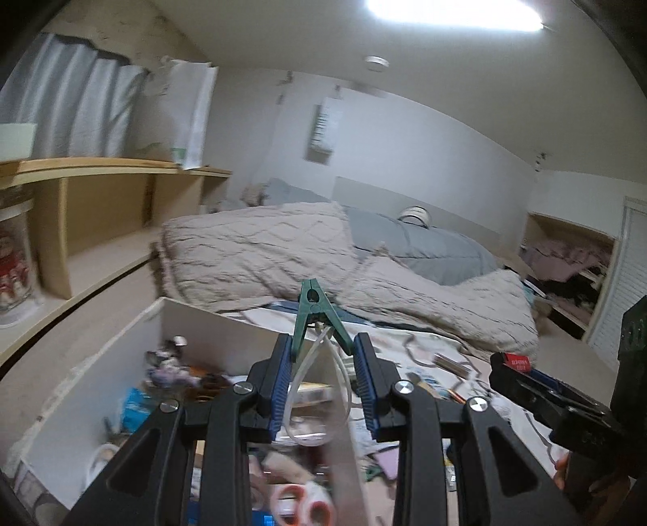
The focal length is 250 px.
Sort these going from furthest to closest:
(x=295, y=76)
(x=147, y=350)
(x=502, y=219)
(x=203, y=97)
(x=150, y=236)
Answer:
(x=502, y=219), (x=295, y=76), (x=150, y=236), (x=203, y=97), (x=147, y=350)

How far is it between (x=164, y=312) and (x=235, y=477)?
0.331 m

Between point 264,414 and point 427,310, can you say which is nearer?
point 264,414

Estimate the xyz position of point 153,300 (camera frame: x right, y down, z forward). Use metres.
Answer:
(-0.379, 0.053, 0.470)

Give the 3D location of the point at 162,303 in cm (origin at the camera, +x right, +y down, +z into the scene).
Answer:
(-22.1, 3.6, 29.5)

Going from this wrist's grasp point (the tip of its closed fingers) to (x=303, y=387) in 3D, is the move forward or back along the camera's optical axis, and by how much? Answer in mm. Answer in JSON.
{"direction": "forward", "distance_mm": 142}

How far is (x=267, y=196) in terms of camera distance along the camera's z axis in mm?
894

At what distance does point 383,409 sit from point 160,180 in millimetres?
1140

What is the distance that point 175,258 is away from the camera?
51.9 centimetres

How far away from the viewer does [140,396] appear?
0.213 m

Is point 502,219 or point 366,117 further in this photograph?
point 502,219

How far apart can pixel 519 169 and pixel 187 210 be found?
1.972 m

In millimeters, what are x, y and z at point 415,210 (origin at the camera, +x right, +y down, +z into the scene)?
(458, -328, 1120)

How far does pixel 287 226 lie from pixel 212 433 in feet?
2.445

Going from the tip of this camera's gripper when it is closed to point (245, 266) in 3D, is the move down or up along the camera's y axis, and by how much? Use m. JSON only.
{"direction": "up", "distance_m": 0.061}

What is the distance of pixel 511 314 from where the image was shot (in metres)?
0.600

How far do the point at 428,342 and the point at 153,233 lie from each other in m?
1.018

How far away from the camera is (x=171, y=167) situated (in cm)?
61.5

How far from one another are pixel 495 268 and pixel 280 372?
1.260 meters

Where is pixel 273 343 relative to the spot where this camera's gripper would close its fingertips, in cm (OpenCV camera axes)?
(-6.5, 5.7, 20.3)

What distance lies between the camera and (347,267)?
0.821 m

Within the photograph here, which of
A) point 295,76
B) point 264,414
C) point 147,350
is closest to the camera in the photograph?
point 264,414

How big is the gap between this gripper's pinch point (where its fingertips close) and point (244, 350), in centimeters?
24.1

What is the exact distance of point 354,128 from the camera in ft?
3.660

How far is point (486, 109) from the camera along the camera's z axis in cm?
83.0

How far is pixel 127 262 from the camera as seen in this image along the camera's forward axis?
0.528 metres

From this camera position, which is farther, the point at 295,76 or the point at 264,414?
the point at 295,76
